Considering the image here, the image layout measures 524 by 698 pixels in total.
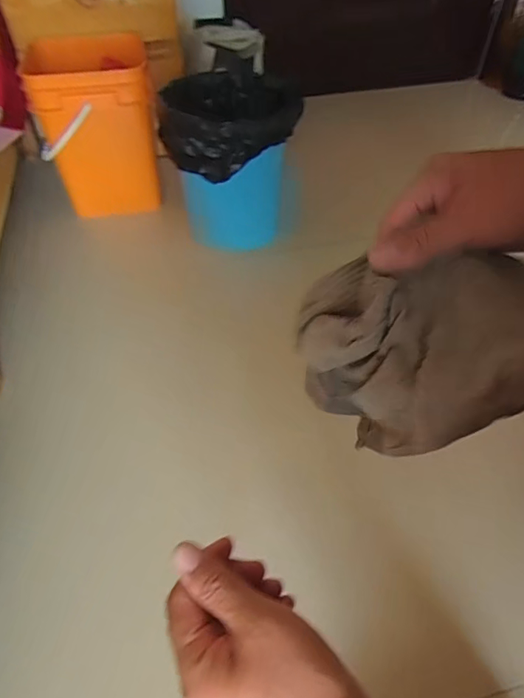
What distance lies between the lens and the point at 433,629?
27.50 inches

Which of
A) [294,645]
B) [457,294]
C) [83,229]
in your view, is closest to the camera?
[294,645]

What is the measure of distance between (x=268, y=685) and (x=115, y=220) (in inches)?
38.47

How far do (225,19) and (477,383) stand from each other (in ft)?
4.720

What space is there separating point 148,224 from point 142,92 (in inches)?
10.69

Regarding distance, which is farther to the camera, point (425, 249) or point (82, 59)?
point (82, 59)

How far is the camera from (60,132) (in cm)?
90.4

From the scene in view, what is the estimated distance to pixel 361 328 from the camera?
333 millimetres

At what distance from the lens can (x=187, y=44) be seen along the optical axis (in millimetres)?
1114

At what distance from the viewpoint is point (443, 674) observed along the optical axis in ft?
2.176

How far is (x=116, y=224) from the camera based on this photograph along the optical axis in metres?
1.041

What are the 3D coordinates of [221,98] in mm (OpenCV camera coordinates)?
(-82, -499, 923)

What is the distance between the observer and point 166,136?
0.810 metres

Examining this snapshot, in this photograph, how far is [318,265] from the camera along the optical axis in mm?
1020

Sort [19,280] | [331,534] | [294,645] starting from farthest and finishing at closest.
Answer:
[19,280] → [331,534] → [294,645]

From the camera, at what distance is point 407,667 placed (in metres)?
0.670

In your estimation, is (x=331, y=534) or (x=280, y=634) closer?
(x=280, y=634)

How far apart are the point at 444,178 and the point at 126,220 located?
0.868 metres

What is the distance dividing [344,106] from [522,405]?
145.0cm

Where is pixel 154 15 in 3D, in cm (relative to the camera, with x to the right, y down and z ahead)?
(-23.5, -72.8, 101.3)

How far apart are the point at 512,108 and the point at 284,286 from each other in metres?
1.076

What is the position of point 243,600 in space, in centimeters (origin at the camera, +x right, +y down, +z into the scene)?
(-1.1, 15.3, 28.2)

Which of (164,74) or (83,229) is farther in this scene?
(164,74)
